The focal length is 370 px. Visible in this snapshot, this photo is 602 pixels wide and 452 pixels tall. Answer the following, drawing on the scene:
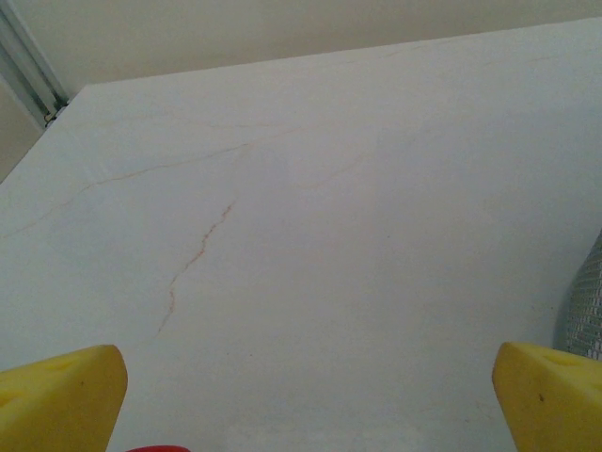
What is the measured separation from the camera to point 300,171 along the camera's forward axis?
0.26 m

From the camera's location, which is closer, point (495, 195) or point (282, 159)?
point (495, 195)

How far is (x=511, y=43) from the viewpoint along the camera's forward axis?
35.1 cm

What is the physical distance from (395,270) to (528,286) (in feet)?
0.21

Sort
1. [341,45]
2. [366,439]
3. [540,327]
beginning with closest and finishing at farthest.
[366,439]
[540,327]
[341,45]

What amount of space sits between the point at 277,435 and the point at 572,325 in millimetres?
137

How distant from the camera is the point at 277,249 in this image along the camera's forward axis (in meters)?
0.22

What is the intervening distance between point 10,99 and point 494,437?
52.3 cm

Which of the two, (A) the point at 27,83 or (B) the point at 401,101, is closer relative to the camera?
(B) the point at 401,101

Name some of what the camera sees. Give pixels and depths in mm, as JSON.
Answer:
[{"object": "bare worktop", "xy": [310, 207], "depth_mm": 237}]

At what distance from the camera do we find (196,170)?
11.06 inches

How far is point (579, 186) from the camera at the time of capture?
218 millimetres

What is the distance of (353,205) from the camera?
0.23 meters

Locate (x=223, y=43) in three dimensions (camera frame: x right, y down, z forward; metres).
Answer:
(-0.087, -0.201, 0.408)

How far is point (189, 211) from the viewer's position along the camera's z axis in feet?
0.82

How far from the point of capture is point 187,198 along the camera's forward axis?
0.26 metres

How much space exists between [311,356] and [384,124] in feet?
0.63

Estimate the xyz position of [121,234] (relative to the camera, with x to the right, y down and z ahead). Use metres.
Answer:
(-0.119, 0.006, 0.244)
